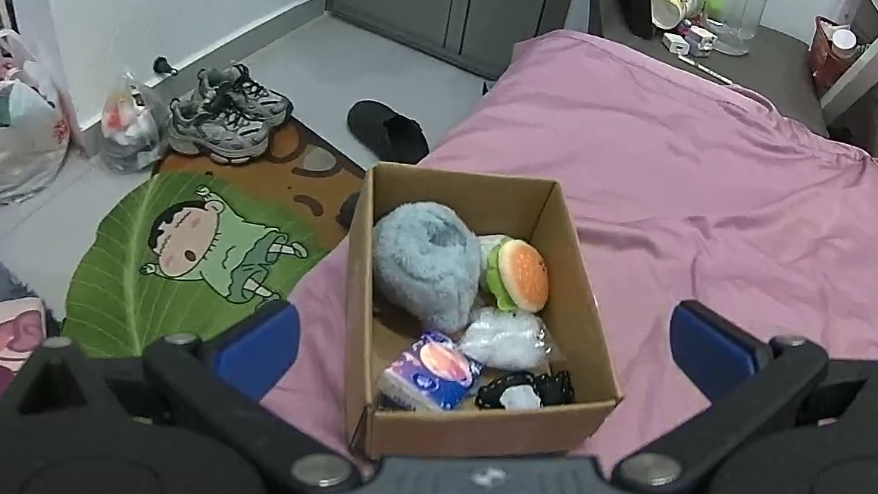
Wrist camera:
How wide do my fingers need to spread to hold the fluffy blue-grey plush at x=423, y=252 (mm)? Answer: 80
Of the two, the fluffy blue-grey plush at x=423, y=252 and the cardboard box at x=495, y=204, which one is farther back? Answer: cardboard box
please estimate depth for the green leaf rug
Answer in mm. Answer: 978
